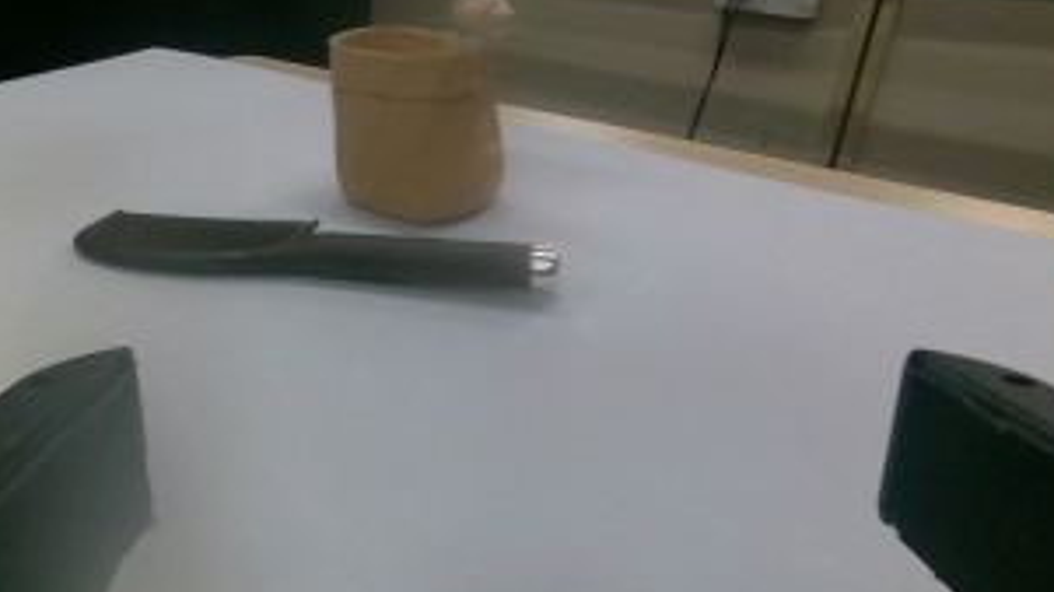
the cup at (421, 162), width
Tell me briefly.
Width-wise, the cup at (421, 162) comes in at 7.4 cm.
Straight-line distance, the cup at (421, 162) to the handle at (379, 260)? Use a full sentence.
From the cup at (421, 162) to the handle at (379, 260) it is 6.3 cm.
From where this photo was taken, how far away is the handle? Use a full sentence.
By my estimate, the handle is 30.7 cm from the camera.
